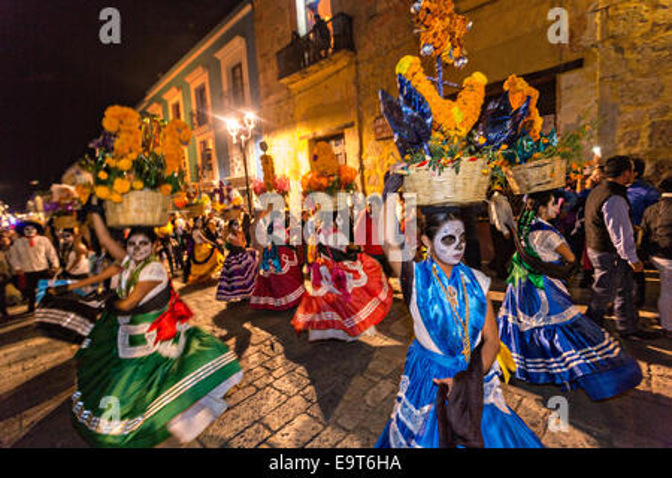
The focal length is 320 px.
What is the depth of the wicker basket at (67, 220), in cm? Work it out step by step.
Endpoints: (53, 224), (78, 221)
True size ~ 26.9 cm
Size in pixels = sqrt((78 - 53)**2 + (224 - 221)**2) = 25 px
Depth = focal length * true size / size in pixels = 320 * 26.9 / 25 = 344.3 cm
